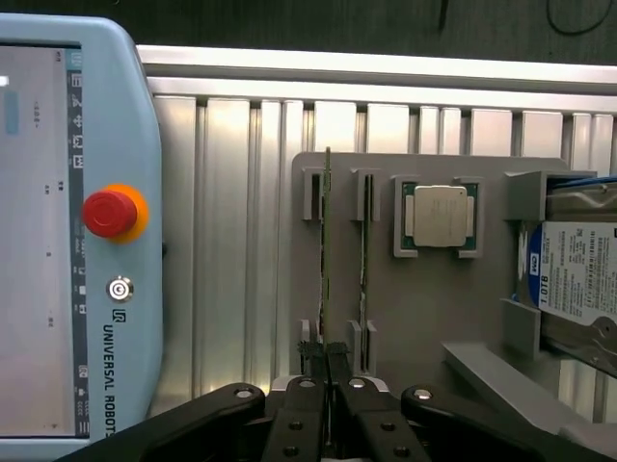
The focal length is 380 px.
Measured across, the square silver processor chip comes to 1.5 in.
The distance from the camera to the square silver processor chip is 10.5 in.
